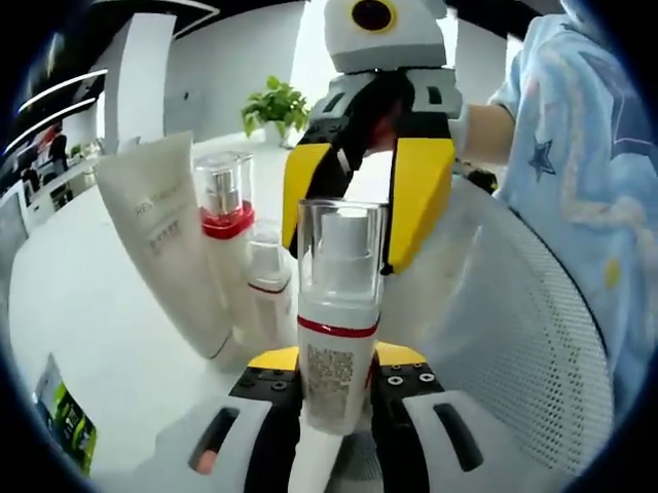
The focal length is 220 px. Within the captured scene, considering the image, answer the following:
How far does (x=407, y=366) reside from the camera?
0.079m

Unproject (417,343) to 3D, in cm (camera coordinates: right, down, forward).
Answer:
(8.7, 9.9, 19.5)

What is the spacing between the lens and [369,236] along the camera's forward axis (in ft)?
0.208

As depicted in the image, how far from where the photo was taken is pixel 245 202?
14.2 centimetres

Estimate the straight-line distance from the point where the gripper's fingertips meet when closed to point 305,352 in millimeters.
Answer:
51

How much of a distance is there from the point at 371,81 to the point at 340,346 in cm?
13.8

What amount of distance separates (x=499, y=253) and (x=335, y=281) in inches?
7.23

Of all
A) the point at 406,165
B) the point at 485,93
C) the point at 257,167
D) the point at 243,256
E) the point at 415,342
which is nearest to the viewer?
the point at 406,165

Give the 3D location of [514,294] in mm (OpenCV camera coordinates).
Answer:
(154, 41, 134)

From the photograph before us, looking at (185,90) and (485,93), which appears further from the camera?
(185,90)

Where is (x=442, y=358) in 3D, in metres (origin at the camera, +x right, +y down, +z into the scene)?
(0.101, 0.104, 0.163)

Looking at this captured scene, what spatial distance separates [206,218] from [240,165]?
0.039m

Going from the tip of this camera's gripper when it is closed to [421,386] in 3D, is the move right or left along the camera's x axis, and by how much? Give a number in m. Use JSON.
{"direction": "right", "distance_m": 0.036}

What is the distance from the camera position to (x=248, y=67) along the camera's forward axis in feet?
6.301

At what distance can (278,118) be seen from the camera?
0.908 m

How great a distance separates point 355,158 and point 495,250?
0.167m

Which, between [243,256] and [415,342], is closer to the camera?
[243,256]

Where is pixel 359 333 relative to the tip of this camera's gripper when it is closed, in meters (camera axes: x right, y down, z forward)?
(0.011, -0.022, -0.056)

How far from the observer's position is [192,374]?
0.143 metres

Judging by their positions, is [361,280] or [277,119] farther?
[277,119]

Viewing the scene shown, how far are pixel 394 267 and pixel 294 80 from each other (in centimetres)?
272.2

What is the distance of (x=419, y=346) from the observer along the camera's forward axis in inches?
7.53

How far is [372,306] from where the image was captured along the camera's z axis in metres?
0.067

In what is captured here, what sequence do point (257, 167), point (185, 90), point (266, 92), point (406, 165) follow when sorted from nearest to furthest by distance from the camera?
point (406, 165) < point (257, 167) < point (266, 92) < point (185, 90)

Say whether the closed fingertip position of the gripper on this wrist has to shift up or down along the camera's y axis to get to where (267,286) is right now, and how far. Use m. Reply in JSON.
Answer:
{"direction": "up", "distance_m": 0.023}

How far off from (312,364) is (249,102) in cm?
122.0

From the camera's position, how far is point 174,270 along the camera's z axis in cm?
9.1
